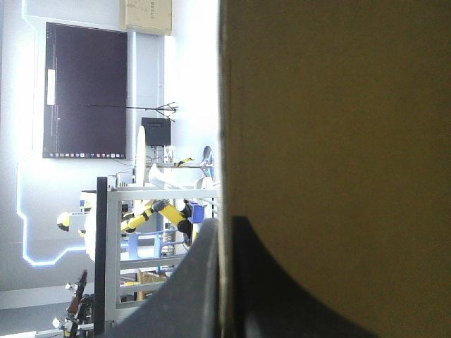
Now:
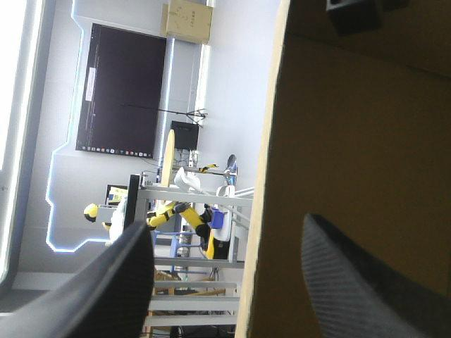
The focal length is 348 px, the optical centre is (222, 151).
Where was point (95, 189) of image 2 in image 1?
[69, 196]
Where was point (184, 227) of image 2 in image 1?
[167, 224]
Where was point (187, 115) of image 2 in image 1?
[157, 110]
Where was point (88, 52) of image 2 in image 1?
[44, 53]
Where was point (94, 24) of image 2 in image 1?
[47, 23]
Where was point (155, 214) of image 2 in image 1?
[133, 215]
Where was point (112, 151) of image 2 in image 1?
[82, 155]
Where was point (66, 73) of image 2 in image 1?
[23, 78]
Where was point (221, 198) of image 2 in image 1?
[199, 191]
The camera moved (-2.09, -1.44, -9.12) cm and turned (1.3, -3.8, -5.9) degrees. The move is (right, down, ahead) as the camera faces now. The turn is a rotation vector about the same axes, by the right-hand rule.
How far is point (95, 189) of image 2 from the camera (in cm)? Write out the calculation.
Match in image 1: (69, 196)
Lens distortion: small
Without the rotation = (69, 196) rotated by (-1.3, 3.8, 5.9) degrees = (91, 188)
Shift in x = 91 - 95 = -4 px, too small to triangulate
Depth by eye ≈ 560.8 cm
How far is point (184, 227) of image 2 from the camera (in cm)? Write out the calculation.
Match in image 1: (167, 224)
Lens distortion: small
Without the rotation = (167, 224) rotated by (-1.3, 3.8, 5.9) degrees = (183, 227)
Shift in x = 183 - 184 = -1 px, too small to triangulate
Depth by eye ≈ 565.5 cm
